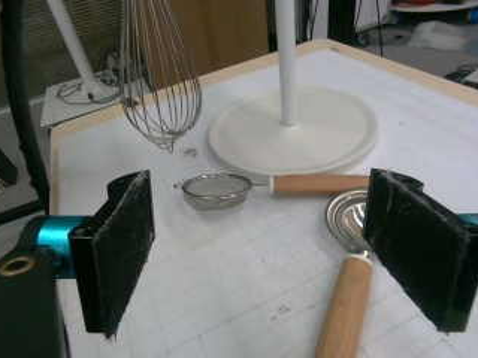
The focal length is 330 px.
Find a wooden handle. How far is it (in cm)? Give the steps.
Position in the image: (338, 339)
Edges: (330, 304), (363, 311)
Size in the image = √((363 − 330)² + (311 − 304)²) = 34 px
True size ≈ 2.1 cm
Distance = focal length × true size / size in the image = 330 × 2.1 / 34 = 20.4 cm
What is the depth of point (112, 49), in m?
2.448
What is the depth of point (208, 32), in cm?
176.2
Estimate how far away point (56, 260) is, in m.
0.070
